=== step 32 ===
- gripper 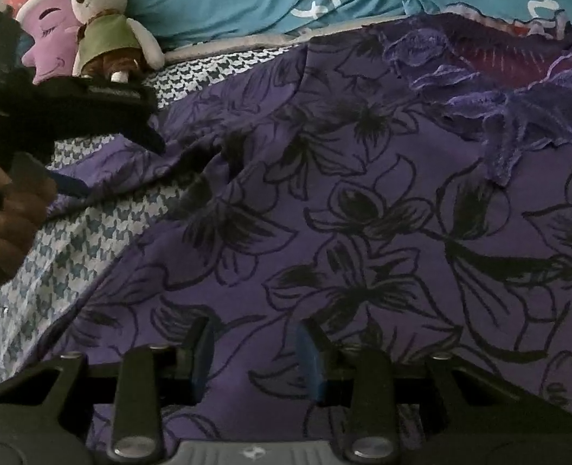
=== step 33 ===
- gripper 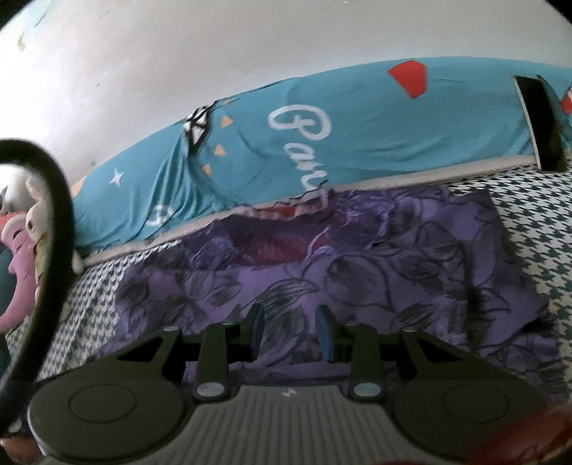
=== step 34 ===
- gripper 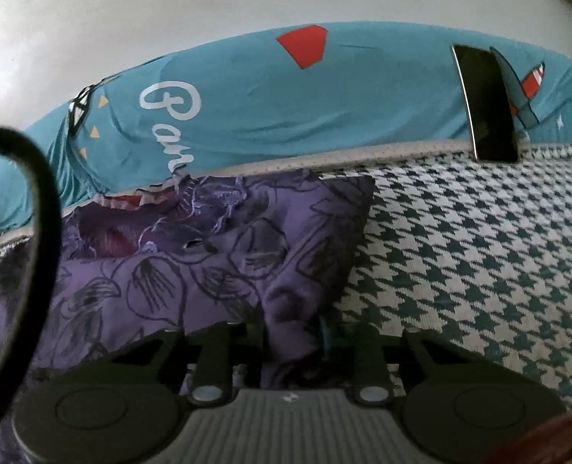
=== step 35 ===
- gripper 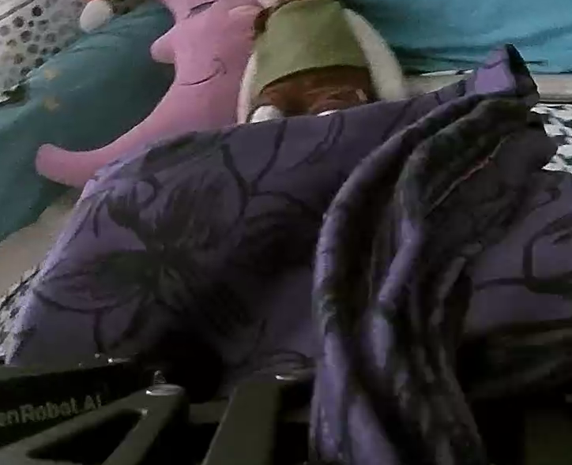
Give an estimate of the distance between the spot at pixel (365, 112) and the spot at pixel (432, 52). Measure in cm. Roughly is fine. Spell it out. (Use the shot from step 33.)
twenty-one centimetres
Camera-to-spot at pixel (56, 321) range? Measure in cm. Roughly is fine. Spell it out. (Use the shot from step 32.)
twenty-five centimetres
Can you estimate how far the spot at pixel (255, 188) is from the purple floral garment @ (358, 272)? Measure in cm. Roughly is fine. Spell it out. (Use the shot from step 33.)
twenty-four centimetres
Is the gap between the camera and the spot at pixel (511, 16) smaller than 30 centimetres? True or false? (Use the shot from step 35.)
false
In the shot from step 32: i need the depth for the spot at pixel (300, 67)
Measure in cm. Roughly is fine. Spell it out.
thirty-six centimetres
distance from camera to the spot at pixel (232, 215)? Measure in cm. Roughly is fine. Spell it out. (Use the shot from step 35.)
twenty-two centimetres
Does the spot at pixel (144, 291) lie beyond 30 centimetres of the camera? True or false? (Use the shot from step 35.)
false
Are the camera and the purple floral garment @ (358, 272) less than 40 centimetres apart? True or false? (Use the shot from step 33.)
true
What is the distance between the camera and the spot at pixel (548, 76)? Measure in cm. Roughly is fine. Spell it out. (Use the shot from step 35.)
forty-five centimetres
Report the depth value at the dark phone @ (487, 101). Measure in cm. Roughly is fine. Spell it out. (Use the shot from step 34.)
twenty-seven centimetres
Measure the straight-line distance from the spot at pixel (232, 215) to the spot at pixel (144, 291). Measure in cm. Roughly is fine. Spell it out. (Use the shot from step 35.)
four centimetres
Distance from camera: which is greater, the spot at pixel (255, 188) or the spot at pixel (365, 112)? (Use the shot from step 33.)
the spot at pixel (255, 188)
